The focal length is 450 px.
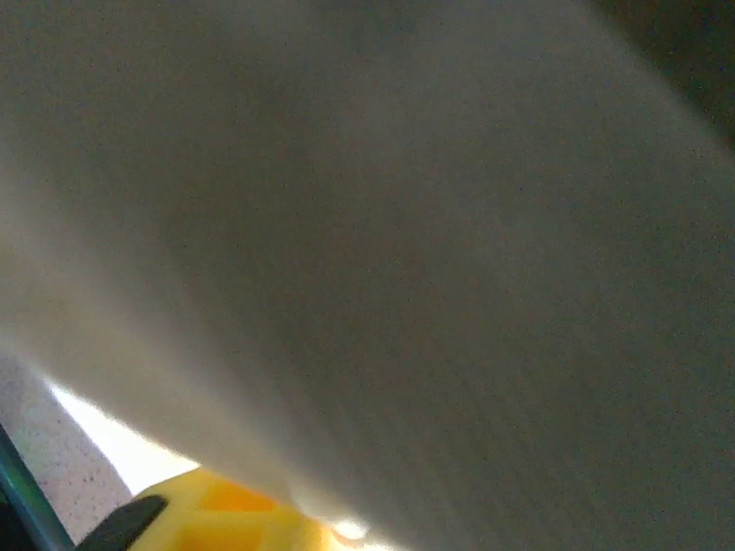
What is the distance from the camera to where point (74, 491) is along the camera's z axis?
1.098 ft

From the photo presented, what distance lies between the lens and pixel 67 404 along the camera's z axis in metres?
0.371

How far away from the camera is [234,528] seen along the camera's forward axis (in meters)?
0.059

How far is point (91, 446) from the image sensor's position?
0.345 meters

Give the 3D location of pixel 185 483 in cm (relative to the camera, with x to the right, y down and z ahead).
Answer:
(-2.8, 3.2, 6.8)

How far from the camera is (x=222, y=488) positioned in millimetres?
69

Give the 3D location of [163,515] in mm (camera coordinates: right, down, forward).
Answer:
(-27, 32, 59)

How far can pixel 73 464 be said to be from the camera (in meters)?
0.345

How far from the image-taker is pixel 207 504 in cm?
6.4

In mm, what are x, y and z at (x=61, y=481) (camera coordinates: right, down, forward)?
(-235, 158, 343)

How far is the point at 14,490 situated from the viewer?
1.170ft

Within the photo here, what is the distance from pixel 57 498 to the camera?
13.31 inches
